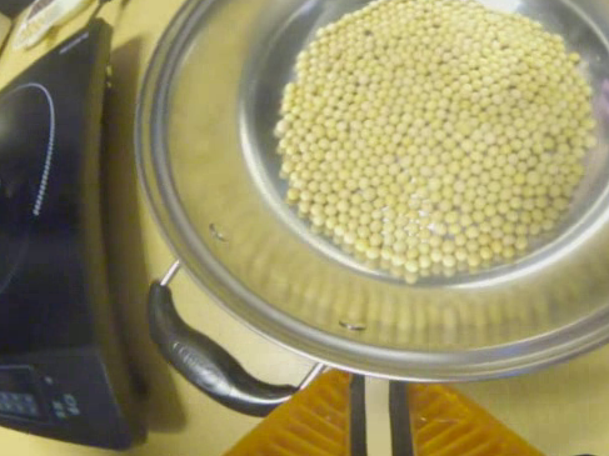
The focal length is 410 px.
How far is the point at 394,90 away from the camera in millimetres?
203

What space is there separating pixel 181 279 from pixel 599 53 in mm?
287

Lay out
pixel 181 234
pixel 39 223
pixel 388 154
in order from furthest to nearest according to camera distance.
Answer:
pixel 39 223 > pixel 388 154 > pixel 181 234

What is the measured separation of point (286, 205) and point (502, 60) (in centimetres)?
15.1

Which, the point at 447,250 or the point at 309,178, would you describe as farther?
the point at 309,178

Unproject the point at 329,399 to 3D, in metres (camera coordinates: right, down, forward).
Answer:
(0.006, 0.063, 0.119)

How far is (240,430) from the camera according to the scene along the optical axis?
20.5 centimetres

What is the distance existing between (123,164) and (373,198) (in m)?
0.193

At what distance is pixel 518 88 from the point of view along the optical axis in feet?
0.590

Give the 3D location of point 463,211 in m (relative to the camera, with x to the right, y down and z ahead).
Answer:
(0.076, -0.008, 0.181)

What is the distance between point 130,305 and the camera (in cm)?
24.7

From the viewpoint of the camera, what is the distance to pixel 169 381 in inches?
8.93

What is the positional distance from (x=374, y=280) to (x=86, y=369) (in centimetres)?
17.2

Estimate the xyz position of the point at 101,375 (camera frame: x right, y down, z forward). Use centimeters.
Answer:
(-11.5, 9.2, 18.8)

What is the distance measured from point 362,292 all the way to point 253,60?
16.5 cm

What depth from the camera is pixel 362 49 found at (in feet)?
0.695

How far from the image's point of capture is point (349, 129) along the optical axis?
8.20 inches

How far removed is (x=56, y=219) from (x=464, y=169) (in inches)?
9.65

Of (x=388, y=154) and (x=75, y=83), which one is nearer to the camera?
(x=388, y=154)

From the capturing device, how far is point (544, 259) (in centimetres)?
16.1

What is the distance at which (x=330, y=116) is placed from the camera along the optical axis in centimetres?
21.3

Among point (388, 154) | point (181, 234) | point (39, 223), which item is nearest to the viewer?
point (181, 234)

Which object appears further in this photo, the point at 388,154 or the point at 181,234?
the point at 388,154
